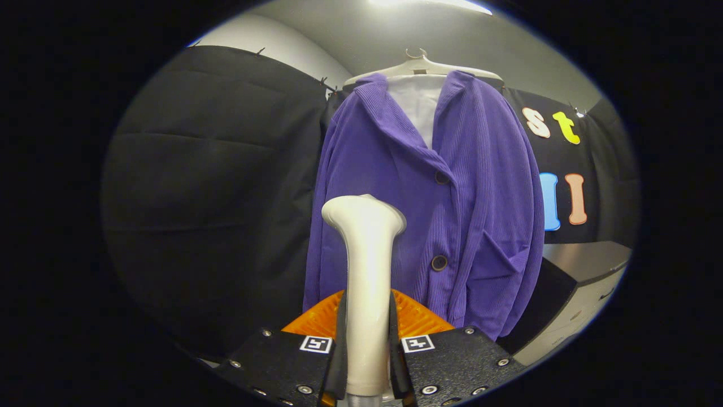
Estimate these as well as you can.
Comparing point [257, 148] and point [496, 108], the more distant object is point [257, 148].
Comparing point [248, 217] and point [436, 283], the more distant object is point [248, 217].
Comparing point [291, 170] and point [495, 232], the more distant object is point [291, 170].
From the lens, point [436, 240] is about 21.0 centimetres away.
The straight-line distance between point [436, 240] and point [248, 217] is 67.4 centimetres.
